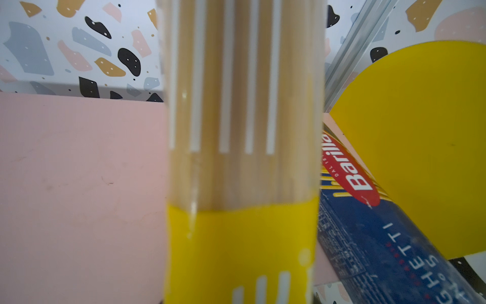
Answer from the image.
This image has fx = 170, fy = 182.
fingertip line-up move for the dark blue pack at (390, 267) (centimetres; positive means left and down): -10, +2
